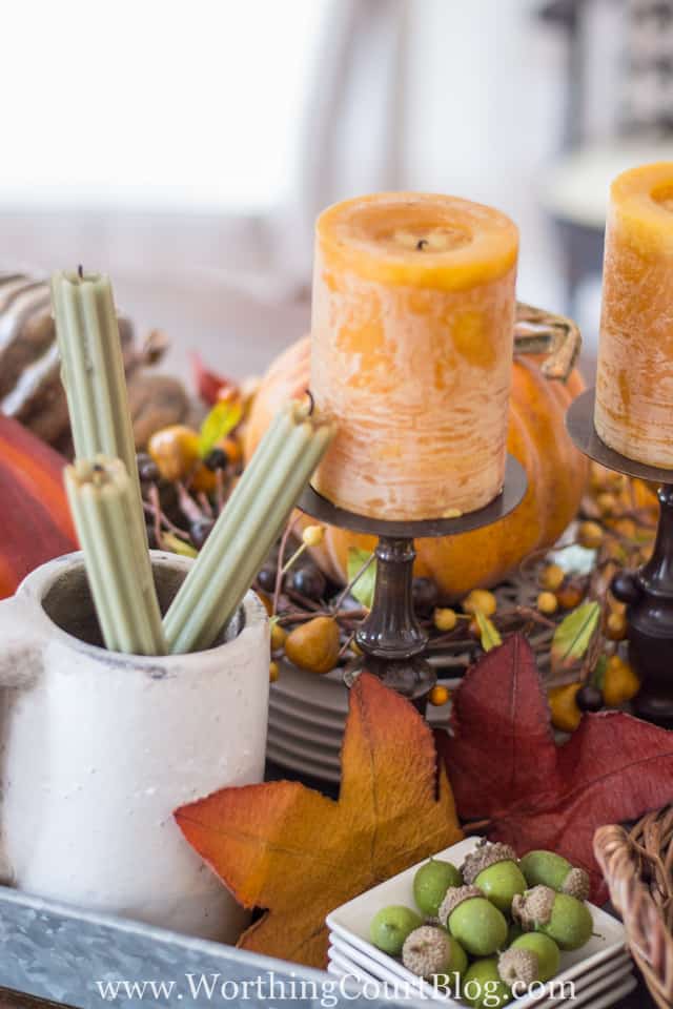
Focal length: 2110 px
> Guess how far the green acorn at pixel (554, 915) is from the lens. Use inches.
The green acorn at pixel (554, 915) appears at a camera distance of 27.2 in.
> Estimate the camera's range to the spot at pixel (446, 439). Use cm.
The range from the camera to the spot at pixel (446, 439) is 72.6 cm.
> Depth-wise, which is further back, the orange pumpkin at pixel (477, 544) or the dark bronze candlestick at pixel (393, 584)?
Ranking the orange pumpkin at pixel (477, 544) and the dark bronze candlestick at pixel (393, 584) by depth, the farther comes out as the orange pumpkin.
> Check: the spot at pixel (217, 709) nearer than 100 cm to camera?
Yes.
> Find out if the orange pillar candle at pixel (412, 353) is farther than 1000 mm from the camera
No.
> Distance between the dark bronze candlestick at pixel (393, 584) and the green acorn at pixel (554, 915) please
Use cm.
Measured in 3D, the distance from the dark bronze candlestick at pixel (393, 584) to the green acorn at pixel (554, 915) is 14.4 cm.
